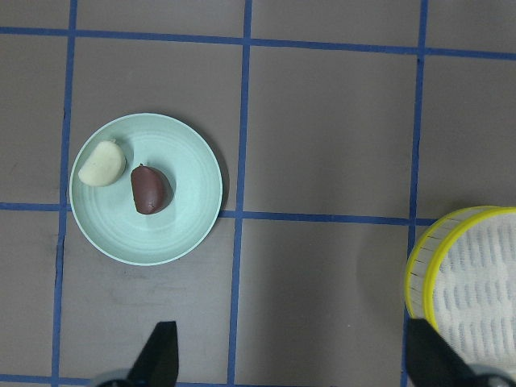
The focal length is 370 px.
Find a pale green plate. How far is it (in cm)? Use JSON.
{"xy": [158, 141], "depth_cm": 51.6}
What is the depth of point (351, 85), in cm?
52.5
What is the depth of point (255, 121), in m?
0.52
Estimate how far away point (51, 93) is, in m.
0.52
